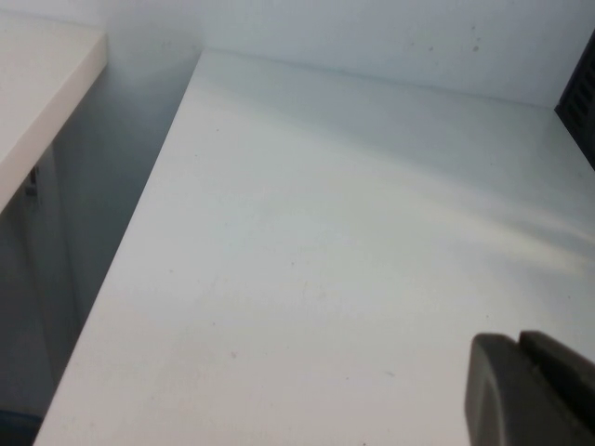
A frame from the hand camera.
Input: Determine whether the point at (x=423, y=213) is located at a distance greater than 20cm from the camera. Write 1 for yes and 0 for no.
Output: 1
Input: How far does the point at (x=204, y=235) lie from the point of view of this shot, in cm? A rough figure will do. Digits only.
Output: 34
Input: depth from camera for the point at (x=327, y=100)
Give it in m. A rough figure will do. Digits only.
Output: 0.52
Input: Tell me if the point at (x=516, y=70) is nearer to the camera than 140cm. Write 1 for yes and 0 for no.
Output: 1
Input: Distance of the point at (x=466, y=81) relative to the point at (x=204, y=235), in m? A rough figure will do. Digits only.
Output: 0.37
